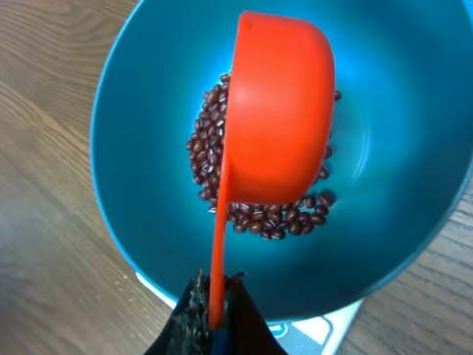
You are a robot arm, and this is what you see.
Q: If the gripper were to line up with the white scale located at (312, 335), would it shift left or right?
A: Right.
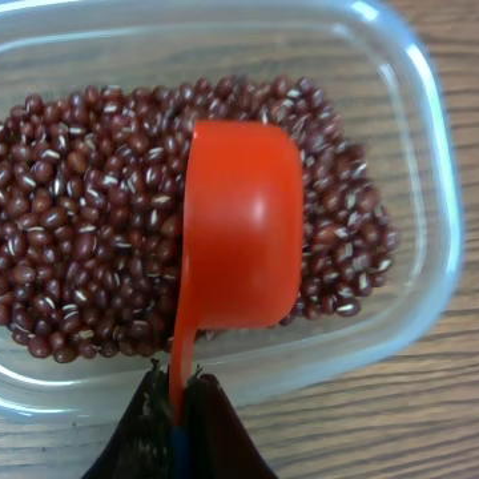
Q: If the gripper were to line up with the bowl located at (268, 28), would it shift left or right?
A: Right.
